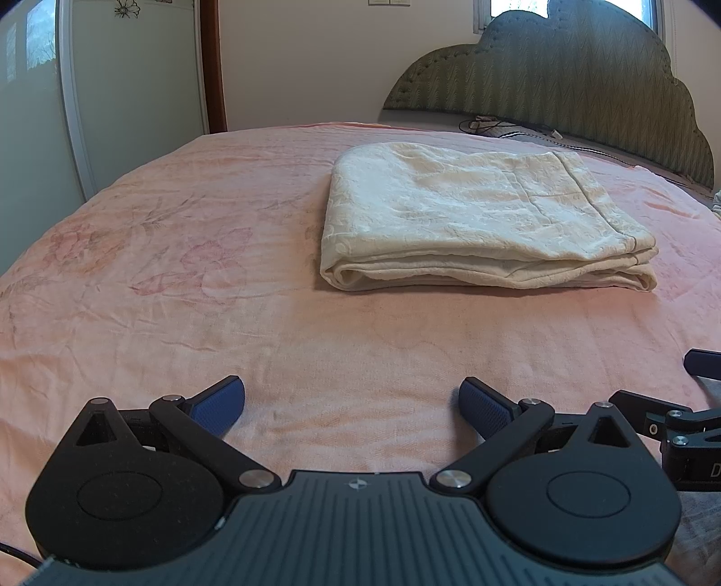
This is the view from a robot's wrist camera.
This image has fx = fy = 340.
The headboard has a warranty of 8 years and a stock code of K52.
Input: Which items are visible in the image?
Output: Gripper, pink sheet, folded cream cloth item, headboard, window, wall
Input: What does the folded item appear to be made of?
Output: Soft, textured fabric
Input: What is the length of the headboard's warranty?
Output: The headboard's warranty is 8 years.
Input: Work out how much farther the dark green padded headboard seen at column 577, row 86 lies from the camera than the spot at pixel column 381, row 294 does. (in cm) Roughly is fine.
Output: 85 centimeters.
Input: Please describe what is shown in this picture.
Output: A robotic gripper is positioned over a surface covered with pink fabric, on which a folded cream item rests, with a padded headboard in the background.
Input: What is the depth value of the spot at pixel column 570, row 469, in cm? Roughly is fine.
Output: 6 centimeters.
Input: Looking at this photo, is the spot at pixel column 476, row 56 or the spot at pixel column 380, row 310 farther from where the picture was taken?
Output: The spot at pixel column 476, row 56.
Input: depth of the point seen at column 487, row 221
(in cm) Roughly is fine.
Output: 20 centimeters.
